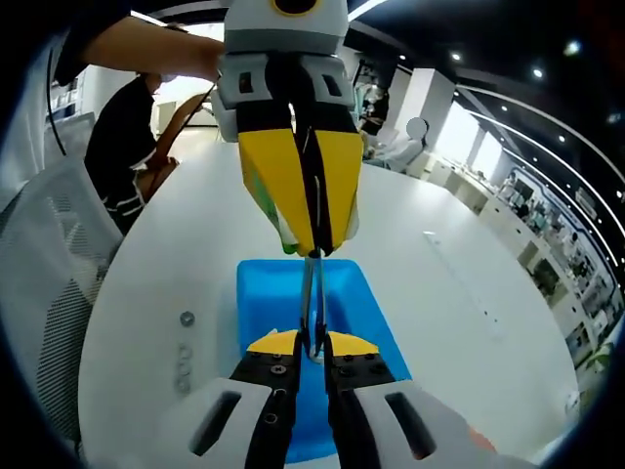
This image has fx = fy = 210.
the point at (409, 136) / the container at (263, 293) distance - 2.234 m.
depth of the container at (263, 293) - 0.199 m.
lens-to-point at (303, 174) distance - 0.072 m.
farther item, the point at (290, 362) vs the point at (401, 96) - The point at (401, 96).
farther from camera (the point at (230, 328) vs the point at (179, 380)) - The point at (230, 328).
